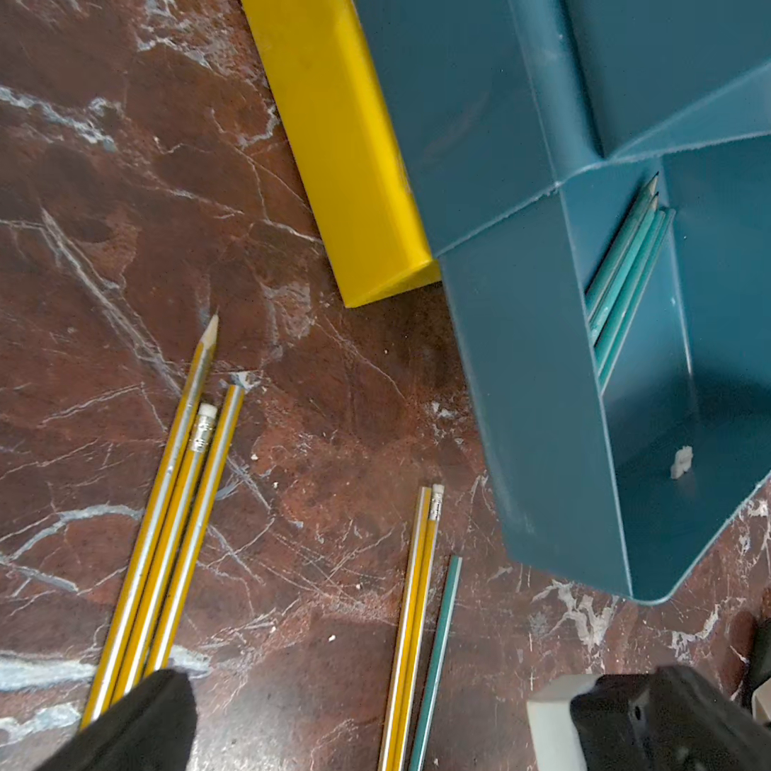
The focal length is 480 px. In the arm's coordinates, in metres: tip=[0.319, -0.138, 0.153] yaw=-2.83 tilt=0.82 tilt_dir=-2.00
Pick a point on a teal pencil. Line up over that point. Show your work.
Teal pencil: at (453, 576)
Going straight down, the gripper lands at: (234, 574)
Gap right in the image ~ 0.121 m
Gap up in the image ~ -0.014 m
Image right, in the arm's axes = (cos(yaw), sin(yaw)) = (cos(-2.83), sin(-2.83)) = (-0.952, -0.307)
Image up, in the arm's axes = (-sin(yaw), cos(yaw)) = (0.307, -0.952)
Move = gap right * image right + gap up * image up = 0.121 * (-0.952, -0.307) + (-0.014) * (0.307, -0.952) = (-0.119, -0.024) m
New position = tip + move = (0.319, -0.138) + (-0.119, -0.024) = (0.200, -0.162) m
Distance to move = sqrt((-0.119)**2 + (-0.024)**2) = 0.121 m
Lined up already (within 0.02 m)? 0.121 >= 0.02, so no
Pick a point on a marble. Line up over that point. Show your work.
Marble: at (23, 190)
Going straight down, the gripper lands at: (234, 574)
Gap right in the image ~ -0.081 m
Gap up in the image ~ 0.141 m
Image right, in the arm's axes = (cos(yaw), sin(yaw)) = (cos(-2.83), sin(-2.83)) = (-0.952, -0.307)
Image up, in the arm's axes = (-sin(yaw), cos(yaw)) = (0.307, -0.952)
Move = gap right * image right + gap up * image up = -0.081 * (-0.952, -0.307) + 0.141 * (0.307, -0.952) = (0.120, -0.109) m
New position = tip + move = (0.319, -0.138) + (0.120, -0.109) = (0.439, -0.247) m
Distance to move = sqrt(0.120**2 + (-0.109)**2) = 0.162 m
Lined up already (within 0.02 m)? 0.162 >= 0.02, so no
